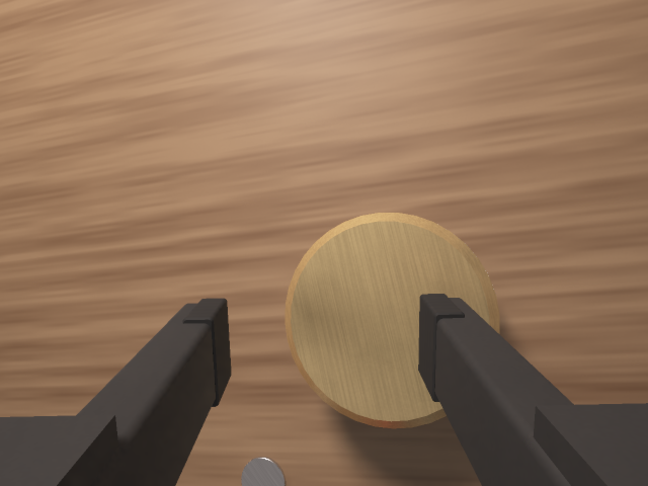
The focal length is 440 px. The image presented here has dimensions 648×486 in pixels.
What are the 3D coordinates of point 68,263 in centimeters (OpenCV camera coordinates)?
(-14.8, 1.2, 25.3)

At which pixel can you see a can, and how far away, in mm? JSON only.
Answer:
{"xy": [378, 313], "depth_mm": 171}

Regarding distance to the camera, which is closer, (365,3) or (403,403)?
(403,403)

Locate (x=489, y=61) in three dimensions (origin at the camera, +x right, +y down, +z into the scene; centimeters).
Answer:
(7.6, -8.3, 20.0)

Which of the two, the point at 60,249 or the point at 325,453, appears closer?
the point at 325,453

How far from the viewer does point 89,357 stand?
0.245m

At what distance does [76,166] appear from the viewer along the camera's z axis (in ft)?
0.841

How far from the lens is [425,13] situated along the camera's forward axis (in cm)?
20.9

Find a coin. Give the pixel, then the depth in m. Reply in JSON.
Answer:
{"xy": [262, 473], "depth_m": 0.213}

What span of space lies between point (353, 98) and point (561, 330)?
14.1 cm

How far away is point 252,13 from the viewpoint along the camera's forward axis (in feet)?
0.765

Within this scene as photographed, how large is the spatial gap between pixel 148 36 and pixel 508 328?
245 millimetres

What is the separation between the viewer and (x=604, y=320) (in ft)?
0.595

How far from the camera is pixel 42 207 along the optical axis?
0.261 metres

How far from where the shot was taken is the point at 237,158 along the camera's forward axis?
0.754ft

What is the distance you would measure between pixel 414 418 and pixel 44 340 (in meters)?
0.216

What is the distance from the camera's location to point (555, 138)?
19.1 cm

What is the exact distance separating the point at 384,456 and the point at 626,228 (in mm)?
144

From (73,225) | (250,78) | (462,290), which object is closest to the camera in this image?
(462,290)
